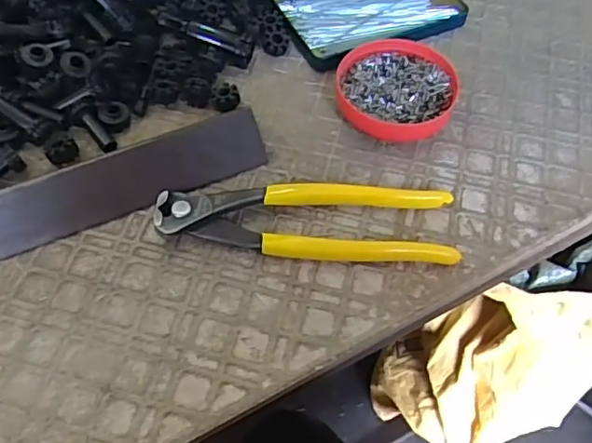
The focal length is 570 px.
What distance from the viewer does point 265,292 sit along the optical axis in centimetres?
30.6

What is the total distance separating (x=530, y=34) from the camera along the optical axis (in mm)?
434

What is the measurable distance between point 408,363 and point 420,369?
4.0cm

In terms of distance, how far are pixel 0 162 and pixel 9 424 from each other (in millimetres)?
154

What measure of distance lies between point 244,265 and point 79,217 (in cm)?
10.0

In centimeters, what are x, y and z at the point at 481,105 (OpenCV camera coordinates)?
(12.7, -7.9, 38.9)

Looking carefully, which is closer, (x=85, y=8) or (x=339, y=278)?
(x=339, y=278)

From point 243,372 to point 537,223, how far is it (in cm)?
19.0

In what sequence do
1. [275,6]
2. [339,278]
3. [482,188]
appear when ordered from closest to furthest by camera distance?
[339,278]
[482,188]
[275,6]

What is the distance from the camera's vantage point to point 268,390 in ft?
0.907

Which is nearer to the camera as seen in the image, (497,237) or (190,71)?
(497,237)

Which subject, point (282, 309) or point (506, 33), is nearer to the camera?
point (282, 309)

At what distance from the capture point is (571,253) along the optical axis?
630 mm

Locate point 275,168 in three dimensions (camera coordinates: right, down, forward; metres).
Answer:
(-0.013, -0.033, 0.354)

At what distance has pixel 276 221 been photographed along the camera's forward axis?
33.3 cm

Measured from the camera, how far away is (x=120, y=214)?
13.10 inches

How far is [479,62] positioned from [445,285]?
188 mm

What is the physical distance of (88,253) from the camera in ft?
1.045

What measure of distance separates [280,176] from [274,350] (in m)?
0.113

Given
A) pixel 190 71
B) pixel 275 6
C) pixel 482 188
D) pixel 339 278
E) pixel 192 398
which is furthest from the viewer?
pixel 275 6

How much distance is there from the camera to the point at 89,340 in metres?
0.290

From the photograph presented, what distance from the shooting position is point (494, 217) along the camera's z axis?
335mm

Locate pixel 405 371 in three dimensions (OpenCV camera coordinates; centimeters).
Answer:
(18.3, 25.3, 95.6)
